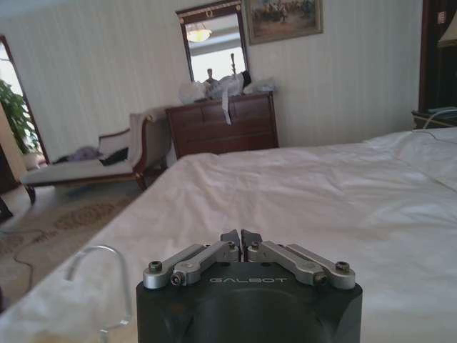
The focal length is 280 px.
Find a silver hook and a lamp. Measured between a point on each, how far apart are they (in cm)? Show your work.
Silver hook: at (126, 319), depth ≈ 50.8 cm
Lamp: at (198, 33), depth ≈ 321.4 cm
Gap in the image plane ≈ 188.1 cm
Depth gap = 321.4 - 50.8 = 270.6 cm
Distance = √(gap in the image plane² + depth gap²) = √(188.1² + 270.6²) = 329.6 cm
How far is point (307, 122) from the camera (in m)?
3.379
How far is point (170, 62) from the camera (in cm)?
341.8
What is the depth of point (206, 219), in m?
0.832
